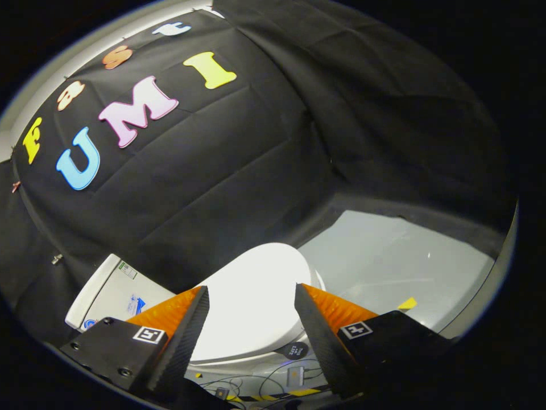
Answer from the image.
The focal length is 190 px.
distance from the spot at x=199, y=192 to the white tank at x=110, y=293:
61.6 cm.
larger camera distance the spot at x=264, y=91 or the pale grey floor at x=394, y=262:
The spot at x=264, y=91.
